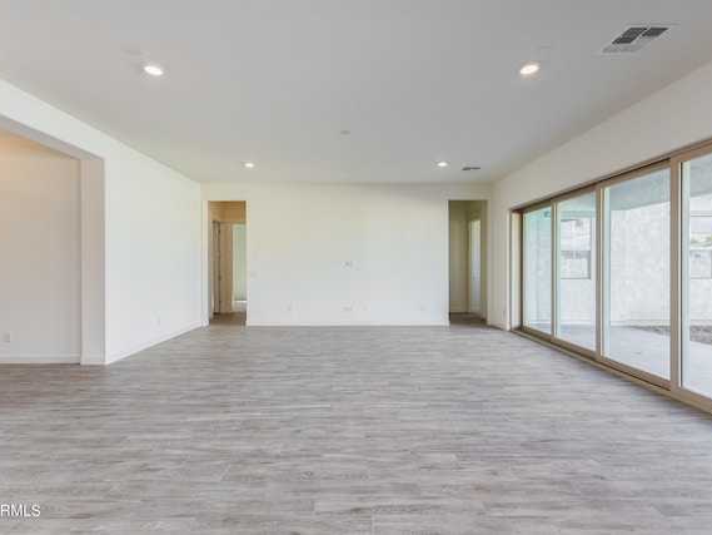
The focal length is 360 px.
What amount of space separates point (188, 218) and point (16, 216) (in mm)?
2749

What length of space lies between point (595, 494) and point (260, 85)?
3.81 m

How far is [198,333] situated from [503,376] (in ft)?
17.1

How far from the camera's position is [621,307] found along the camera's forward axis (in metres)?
4.67

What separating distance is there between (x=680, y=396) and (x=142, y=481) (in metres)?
4.44

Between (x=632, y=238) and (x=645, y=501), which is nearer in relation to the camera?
(x=645, y=501)

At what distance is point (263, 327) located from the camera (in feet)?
24.0

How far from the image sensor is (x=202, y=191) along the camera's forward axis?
7546 millimetres

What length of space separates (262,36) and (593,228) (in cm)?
456

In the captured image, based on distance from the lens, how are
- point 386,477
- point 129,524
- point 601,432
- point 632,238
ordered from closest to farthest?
1. point 129,524
2. point 386,477
3. point 601,432
4. point 632,238

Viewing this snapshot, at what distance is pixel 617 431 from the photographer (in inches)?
108

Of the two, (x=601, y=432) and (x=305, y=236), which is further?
(x=305, y=236)

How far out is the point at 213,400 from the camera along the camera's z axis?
337 cm

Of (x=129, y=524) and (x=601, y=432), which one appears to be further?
(x=601, y=432)

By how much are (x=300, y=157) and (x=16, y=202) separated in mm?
3693

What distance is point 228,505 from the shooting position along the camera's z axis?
6.19 feet

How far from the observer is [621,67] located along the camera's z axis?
301 centimetres

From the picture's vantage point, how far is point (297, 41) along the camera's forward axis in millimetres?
2601

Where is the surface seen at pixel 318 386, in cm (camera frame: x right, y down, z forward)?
(-39, 123, 376)

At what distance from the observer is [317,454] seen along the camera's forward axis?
94.9 inches

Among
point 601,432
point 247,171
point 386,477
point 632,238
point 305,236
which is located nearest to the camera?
point 386,477

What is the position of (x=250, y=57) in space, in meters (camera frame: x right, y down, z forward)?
(-0.81, -1.62, 2.79)

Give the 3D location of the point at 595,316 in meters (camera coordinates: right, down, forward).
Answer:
(3.11, 0.64, 4.79)
